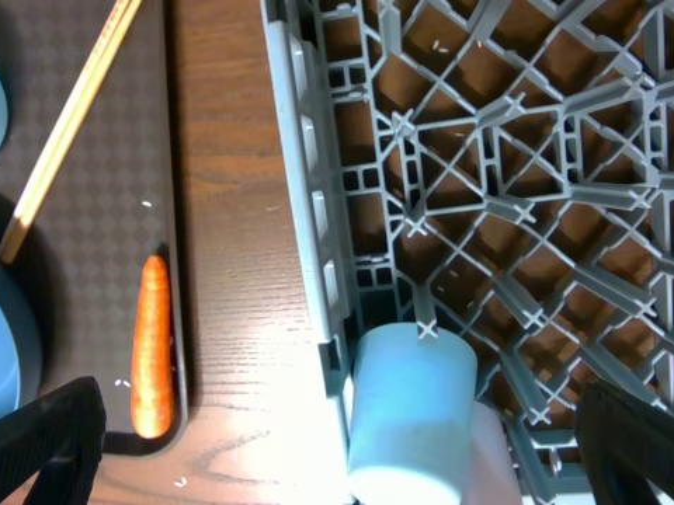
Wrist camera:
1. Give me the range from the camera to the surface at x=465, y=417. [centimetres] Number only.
24.4
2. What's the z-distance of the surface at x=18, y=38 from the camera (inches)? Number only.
13.1
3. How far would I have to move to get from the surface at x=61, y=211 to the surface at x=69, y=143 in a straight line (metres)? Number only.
0.052
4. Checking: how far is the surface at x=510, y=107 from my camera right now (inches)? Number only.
8.3
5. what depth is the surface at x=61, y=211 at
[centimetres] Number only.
35.3
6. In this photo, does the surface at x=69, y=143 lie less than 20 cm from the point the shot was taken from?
No.
